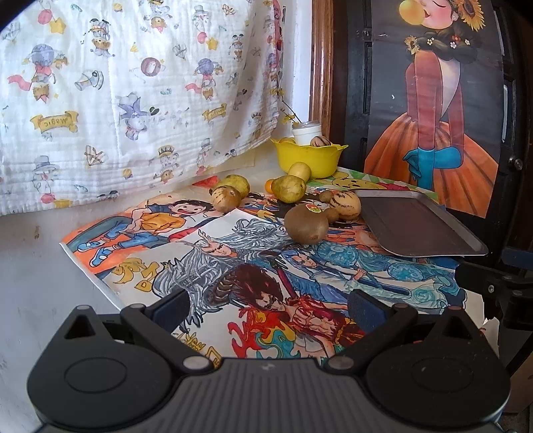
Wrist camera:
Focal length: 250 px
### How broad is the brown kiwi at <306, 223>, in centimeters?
Around 6 centimeters across.

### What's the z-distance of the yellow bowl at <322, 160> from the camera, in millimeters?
It's 614 millimeters away.

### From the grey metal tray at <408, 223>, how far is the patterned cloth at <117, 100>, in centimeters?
They're about 52 centimeters apart.

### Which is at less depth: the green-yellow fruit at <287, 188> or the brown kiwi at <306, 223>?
That's the brown kiwi.

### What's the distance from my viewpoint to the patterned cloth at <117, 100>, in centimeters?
Its depth is about 27 centimeters.

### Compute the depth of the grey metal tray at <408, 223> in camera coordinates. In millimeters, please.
About 400 millimeters.

